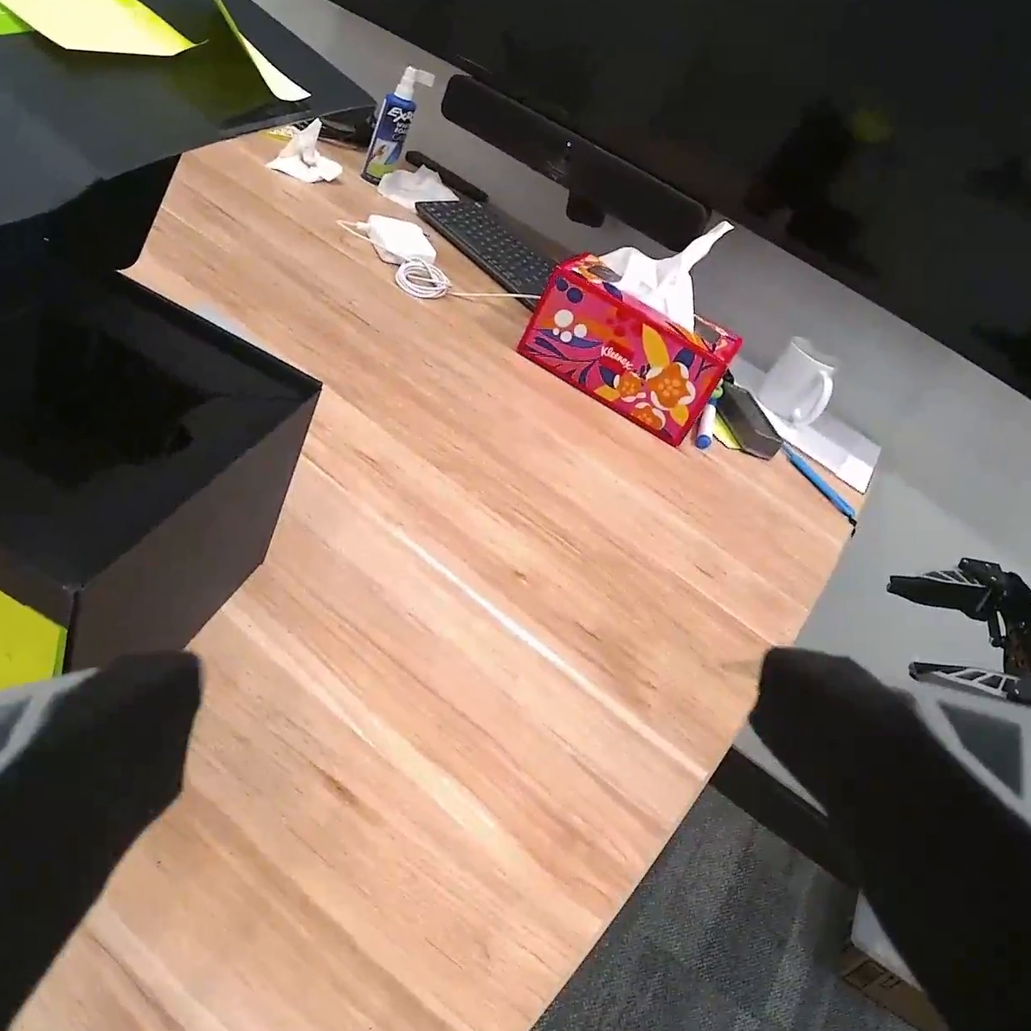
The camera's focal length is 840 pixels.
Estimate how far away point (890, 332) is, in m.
1.203
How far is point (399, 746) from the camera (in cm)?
50.8
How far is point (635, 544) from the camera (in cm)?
78.6
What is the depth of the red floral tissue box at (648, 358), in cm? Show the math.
Actual size ≈ 22.7 cm
Edge pixels: (540, 299), (713, 393)
Size in the image = √((713 - 540)² + (393 - 299)²) = 197 px
Depth = focal length × actual size / size in the image = 840 × 22.7 / 197 = 96.8 cm
